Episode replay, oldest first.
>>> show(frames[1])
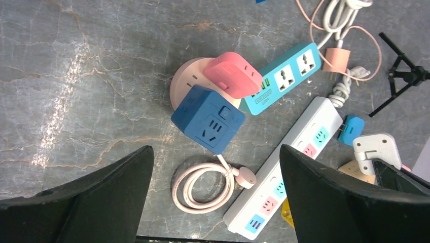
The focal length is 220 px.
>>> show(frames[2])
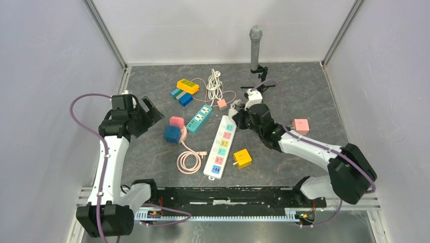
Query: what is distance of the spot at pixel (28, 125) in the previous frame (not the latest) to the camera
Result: Around 25 cm.
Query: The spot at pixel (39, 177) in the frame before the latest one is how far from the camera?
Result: It's roughly 27 cm from the lens.
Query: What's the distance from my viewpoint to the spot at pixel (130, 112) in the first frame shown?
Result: 29 cm, roughly.
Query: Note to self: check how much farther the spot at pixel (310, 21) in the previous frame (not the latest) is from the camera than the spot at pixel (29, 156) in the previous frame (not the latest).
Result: I'd say 12 cm.
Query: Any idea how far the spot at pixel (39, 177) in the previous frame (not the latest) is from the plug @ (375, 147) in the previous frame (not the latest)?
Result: My estimate is 48 cm.
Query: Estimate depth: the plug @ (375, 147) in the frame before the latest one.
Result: Roughly 35 cm from the viewpoint.
